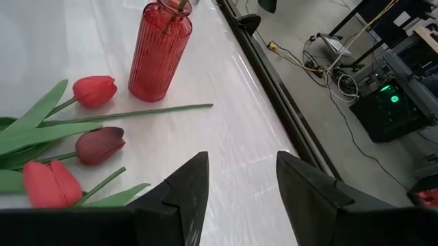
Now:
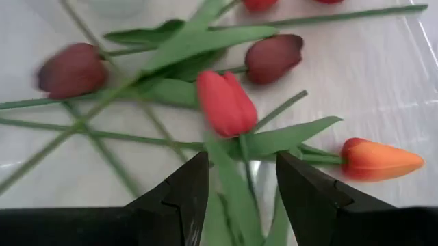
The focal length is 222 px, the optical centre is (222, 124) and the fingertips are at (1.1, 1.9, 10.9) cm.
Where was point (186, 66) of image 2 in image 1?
[14, 156]
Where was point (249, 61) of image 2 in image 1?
[77, 148]
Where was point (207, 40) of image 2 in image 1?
[34, 136]
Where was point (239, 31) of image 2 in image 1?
[67, 127]
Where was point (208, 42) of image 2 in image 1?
[34, 137]
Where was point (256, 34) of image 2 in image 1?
[82, 129]
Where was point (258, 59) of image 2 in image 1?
[84, 147]
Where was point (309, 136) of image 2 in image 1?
[126, 200]
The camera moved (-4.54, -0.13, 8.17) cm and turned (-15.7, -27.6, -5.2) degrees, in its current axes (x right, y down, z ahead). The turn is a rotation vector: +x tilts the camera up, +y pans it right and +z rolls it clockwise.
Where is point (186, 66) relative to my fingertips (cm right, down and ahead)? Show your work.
Match in image 1: (14, 156)
Lens distortion: small, but the shift is too small to rely on once the turn is undone
Depth by eye ≈ 17.0 cm
Right of the camera = (x − centre x) × depth ÷ focal length = (186 − 222) × 17.0 ÷ 222 = -2.8 cm
Down from the camera = (y − centre y) × depth ÷ focal length = (66 − 124) × 17.0 ÷ 222 = -4.4 cm
Offset = (right, down, depth) − fingertips = (-2.8, -4.4, 17.0) − (1.1, 1.9, 10.9) = (-3.9, -6.3, 6.1) cm
Would the fingertips close on that exact spot? no
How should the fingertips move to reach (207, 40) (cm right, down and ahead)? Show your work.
Match in image 1: (34, 136)
Lens distortion: small, but the shift is too small to rely on once the turn is undone
Depth by eye ≈ 15.3 cm
Right of the camera = (x − centre x) × depth ÷ focal length = (207 − 222) × 15.3 ÷ 222 = -1.0 cm
Down from the camera = (y − centre y) × depth ÷ focal length = (40 − 124) × 15.3 ÷ 222 = -5.8 cm
Offset = (right, down, depth) − fingertips = (-1.0, -5.8, 15.3) − (1.1, 1.9, 10.9) = (-2.1, -7.7, 4.4) cm
Would the fingertips close on that exact spot? no
